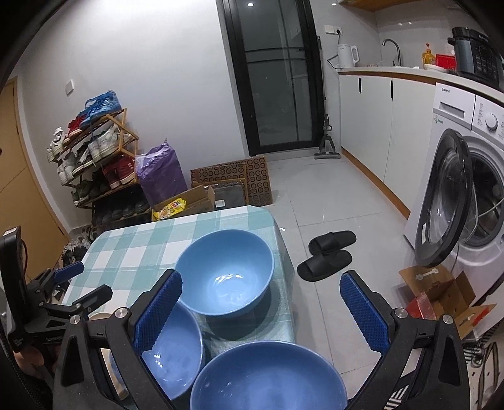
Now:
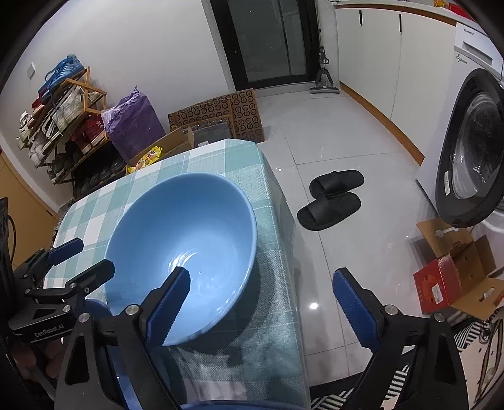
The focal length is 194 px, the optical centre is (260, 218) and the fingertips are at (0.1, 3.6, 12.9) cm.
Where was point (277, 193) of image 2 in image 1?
[283, 248]
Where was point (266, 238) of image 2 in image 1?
[275, 273]
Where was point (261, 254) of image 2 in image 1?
[273, 281]
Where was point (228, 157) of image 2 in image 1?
[250, 220]
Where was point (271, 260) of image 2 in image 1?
[278, 285]
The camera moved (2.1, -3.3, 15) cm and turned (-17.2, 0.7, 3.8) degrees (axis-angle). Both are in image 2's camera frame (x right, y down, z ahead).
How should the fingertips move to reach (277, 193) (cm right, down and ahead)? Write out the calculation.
In image 1: (283, 248)
Lens distortion: small
Without the rotation = (283, 248) rotated by (17.2, -0.7, -3.8) degrees = (281, 188)
Parallax in y = 188 - 193 = -5 px, too small to triangulate
Estimated depth ≈ 31.7 cm
Right of the camera = (x - centre x) · depth / focal length = (277 - 260) · 31.7 / 194 = 2.8 cm
Down from the camera = (y - centre y) · depth / focal length = (193 - 218) · 31.7 / 194 = -4.1 cm
From the fingertips = (right, down, depth) - fingertips = (2.8, -4.1, 31.7) - (0.1, 3.6, 12.9) = (2.7, -7.7, 18.8) cm
Would closing now pinch that exact spot? no
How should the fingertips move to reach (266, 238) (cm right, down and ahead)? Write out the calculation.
In image 1: (275, 273)
Lens distortion: too large to triangulate
Estimated depth ≈ 23.7 cm
Right of the camera = (x - centre x) · depth / focal length = (266 - 260) · 23.7 / 194 = 0.7 cm
Down from the camera = (y - centre y) · depth / focal length = (238 - 218) · 23.7 / 194 = 2.4 cm
From the fingertips = (right, down, depth) - fingertips = (0.7, 2.4, 23.7) - (0.1, 3.6, 12.9) = (0.6, -1.2, 10.8) cm
Would closing now pinch that exact spot? no
